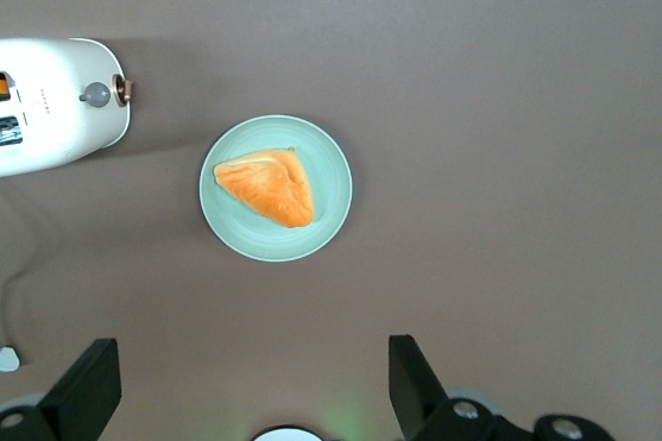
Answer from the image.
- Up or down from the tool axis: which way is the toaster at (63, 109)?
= up
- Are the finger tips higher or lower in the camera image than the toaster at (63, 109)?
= lower
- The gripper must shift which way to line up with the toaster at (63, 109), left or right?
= left
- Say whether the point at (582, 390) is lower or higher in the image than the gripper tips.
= lower
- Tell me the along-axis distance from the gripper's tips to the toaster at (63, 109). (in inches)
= 11.4
